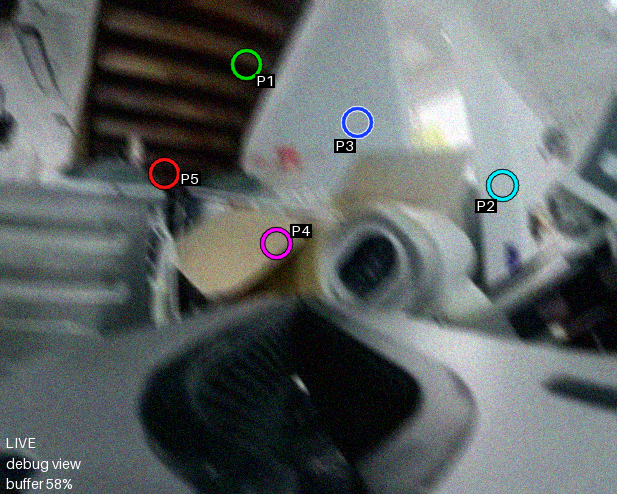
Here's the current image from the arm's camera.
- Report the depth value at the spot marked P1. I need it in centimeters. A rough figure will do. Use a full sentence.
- From the viewpoint of this photo, the spot marked P1 is 168 cm away.
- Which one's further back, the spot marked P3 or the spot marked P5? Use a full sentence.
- Looking at the spot marked P3 and the spot marked P5, the one further back is the spot marked P5.
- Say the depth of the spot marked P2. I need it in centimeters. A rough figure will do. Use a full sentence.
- The depth at the spot marked P2 is 156 cm.
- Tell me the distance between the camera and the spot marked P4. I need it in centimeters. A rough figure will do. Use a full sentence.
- The spot marked P4 is at a depth of 56 cm.
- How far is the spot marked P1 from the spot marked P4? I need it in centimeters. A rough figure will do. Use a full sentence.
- The spot marked P4 lies at a distance from the spot marked P1 of about 175 cm.
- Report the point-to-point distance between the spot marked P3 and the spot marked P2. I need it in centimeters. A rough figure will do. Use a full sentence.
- The distance separating the spot marked P3 and the spot marked P2 is roughly 105 cm.
